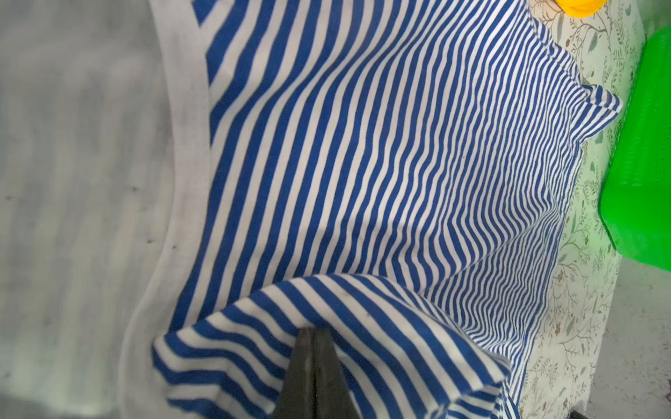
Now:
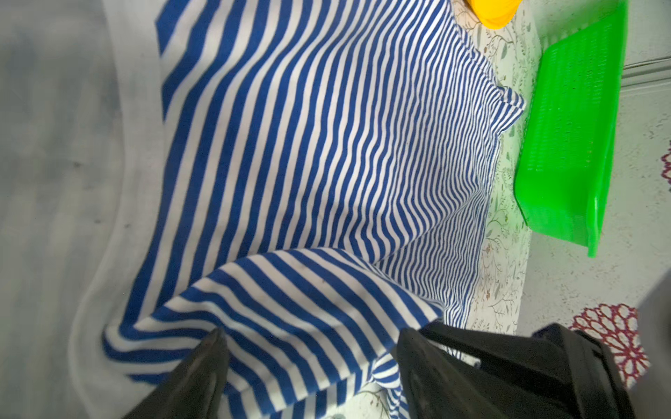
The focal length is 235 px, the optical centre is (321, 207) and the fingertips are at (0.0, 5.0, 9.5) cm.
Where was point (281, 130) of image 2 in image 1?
[323, 149]
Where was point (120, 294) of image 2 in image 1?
[166, 309]
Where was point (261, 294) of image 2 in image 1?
[302, 321]
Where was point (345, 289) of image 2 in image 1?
[391, 326]
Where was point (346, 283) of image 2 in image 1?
[392, 320]
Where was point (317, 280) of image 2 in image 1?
[362, 313]
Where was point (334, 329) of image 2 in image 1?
[375, 366]
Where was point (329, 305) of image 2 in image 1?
[372, 341]
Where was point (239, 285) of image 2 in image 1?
[280, 310]
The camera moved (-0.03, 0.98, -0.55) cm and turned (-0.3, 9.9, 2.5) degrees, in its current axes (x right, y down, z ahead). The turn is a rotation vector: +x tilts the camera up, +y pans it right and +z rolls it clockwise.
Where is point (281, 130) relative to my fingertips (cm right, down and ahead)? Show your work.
Match in image 1: (323, 149)
Lens distortion: small
Without the rotation = (323, 149) rotated by (0.3, -9.9, -2.5) degrees = (279, 148)
Disparity in y = 148 - 130 = 18 px
Pixels from centre = 148 - 207 = -59 px
Depth = (focal length * move down - pixels from centre * move ahead) / disparity = (235 * 0.98 - (-59) * (-0.55)) / 18 = (230.3 - 32.45) / 18 = 197.85 / 18 = 11.0 cm
Right of the camera: about -1.9 cm
Down from the camera: about -3.4 cm
Offset = (right, down, depth) - fingertips = (-1.9, -3.4, 11.0) - (0.0, 5.0, 9.5) = (-1.9, -8.4, 1.5) cm
Between the fingers? no
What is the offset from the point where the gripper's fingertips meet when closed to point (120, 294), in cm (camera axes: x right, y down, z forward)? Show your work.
Match in image 1: (166, 309)
Lens distortion: small
Without the rotation = (166, 309) rotated by (0.3, -9.9, -2.5) degrees = (106, 331)
Disparity in y = 331 - 294 = 37 px
Pixels from centre = 331 - 207 = 124 px
Depth = (focal length * move down - pixels from centre * move ahead) / disparity = (235 * 0.98 - 124 * (-0.55)) / 37 = (230.3 - (-68.2)) / 37 = 298.5 / 37 = 8.1 cm
Right of the camera: about -6.9 cm
Down from the camera: about 2.8 cm
Offset = (right, down, depth) - fingertips = (-6.9, 2.8, 8.1) - (0.0, 5.0, 9.5) = (-6.9, -2.2, -1.4) cm
Between the fingers? no
